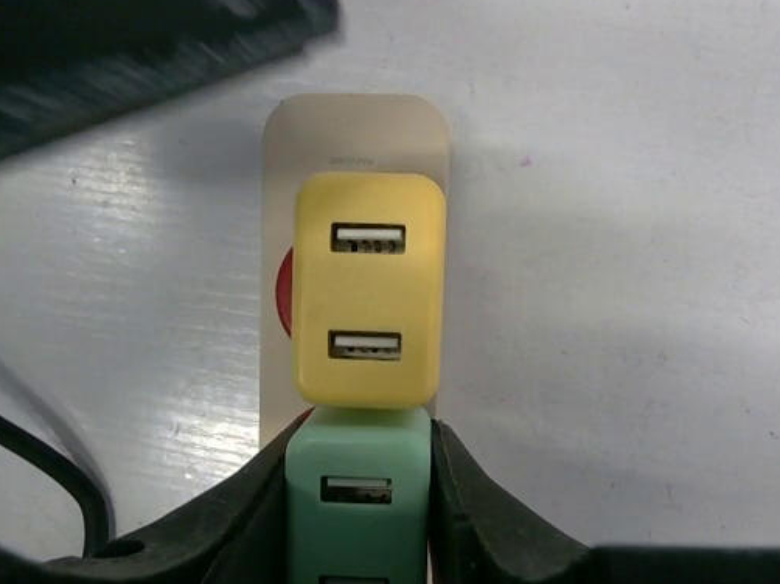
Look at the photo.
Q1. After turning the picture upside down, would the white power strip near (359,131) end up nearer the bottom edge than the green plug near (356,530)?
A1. yes

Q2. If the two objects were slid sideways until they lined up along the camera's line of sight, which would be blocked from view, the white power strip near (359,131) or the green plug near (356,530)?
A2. the white power strip

